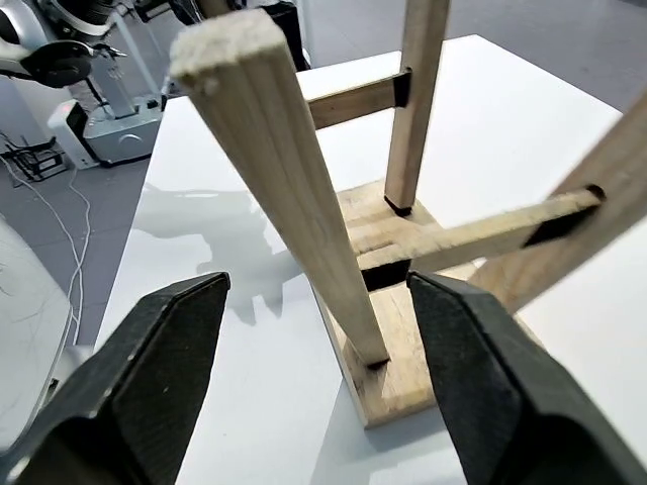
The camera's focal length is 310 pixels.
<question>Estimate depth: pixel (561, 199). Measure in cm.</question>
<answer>Somewhere near 12.5 centimetres.</answer>
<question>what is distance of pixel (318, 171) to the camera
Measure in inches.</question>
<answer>Pixel (318, 171) sits about 2.8 inches away.</answer>
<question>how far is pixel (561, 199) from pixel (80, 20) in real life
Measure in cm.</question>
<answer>They're about 39.1 centimetres apart.</answer>
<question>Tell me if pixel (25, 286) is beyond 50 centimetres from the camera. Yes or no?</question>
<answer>no</answer>
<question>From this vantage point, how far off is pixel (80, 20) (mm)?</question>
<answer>Estimated at 266 millimetres.</answer>
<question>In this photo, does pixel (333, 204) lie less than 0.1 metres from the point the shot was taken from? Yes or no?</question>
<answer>yes</answer>
